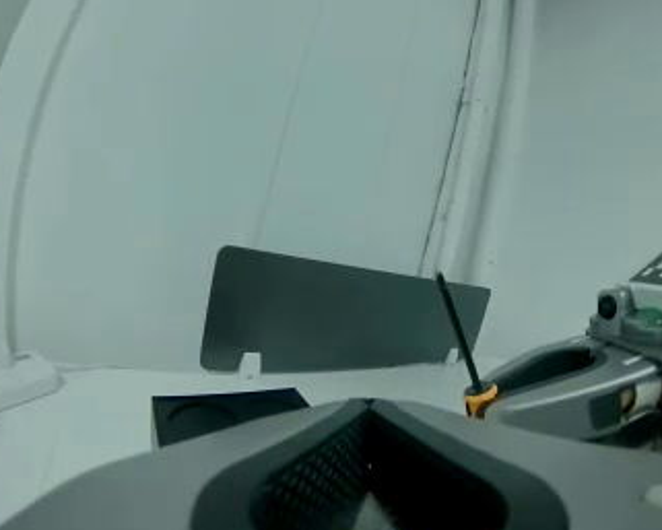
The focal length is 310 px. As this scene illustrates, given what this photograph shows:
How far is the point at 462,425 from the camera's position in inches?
3.12

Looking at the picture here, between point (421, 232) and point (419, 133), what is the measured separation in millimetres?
289

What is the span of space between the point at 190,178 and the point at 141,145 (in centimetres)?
11.1

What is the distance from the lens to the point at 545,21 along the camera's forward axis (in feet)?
2.900

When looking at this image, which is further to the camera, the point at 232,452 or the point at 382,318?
the point at 382,318

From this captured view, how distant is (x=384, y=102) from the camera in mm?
740

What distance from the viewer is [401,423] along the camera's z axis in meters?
0.087

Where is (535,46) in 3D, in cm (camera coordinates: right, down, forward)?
(80.8, -88.4, 92.3)

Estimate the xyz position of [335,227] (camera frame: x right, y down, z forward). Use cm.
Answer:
(0.9, -8.9, 74.4)

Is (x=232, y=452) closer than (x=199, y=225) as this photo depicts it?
Yes

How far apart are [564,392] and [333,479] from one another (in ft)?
0.432

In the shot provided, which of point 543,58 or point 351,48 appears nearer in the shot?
point 351,48

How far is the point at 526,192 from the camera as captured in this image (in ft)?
3.083

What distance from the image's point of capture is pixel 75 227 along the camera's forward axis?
486mm

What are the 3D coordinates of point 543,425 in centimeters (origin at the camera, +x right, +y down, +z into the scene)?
(11.1, 8.9, 13.5)

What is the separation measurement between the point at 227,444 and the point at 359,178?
73.2 centimetres

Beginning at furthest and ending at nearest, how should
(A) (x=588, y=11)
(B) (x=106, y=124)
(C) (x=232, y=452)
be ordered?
(A) (x=588, y=11), (B) (x=106, y=124), (C) (x=232, y=452)

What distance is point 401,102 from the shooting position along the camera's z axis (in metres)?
0.763

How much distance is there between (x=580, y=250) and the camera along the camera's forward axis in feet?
2.612

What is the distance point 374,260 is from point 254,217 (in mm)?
337

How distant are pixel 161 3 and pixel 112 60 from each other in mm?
151

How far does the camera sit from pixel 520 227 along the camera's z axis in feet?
3.117

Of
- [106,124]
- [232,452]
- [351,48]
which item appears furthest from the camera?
[351,48]
